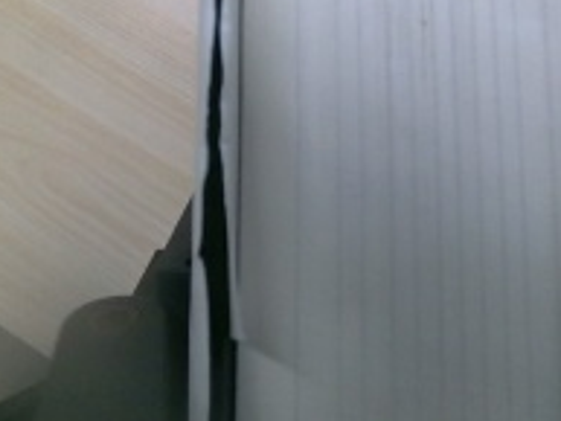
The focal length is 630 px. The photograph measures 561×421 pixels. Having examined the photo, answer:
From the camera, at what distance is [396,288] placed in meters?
0.065

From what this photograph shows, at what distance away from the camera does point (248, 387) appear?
0.068m

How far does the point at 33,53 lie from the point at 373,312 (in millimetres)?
283

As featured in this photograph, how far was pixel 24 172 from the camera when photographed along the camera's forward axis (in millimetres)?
307

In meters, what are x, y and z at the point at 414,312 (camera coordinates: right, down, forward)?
(0.014, 0.010, 0.065)

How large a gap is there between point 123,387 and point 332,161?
31 millimetres

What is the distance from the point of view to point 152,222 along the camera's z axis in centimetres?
29.7

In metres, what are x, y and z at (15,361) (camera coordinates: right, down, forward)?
(-0.156, 0.089, 0.390)

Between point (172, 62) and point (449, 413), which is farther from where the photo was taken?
point (172, 62)

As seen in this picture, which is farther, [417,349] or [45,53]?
[45,53]

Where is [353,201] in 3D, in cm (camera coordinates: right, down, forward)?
(0.8, -0.1, 6.5)

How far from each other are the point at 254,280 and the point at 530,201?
0.030 meters

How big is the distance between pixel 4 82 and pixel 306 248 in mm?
284

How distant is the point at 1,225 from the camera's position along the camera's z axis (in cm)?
31.0

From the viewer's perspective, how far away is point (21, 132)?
0.307 meters

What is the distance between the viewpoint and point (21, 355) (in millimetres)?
390

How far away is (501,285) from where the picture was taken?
0.064m

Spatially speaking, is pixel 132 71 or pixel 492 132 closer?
pixel 492 132

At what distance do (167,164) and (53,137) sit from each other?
0.187 feet

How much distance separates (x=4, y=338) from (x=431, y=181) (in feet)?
1.255

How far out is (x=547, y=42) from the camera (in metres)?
0.063
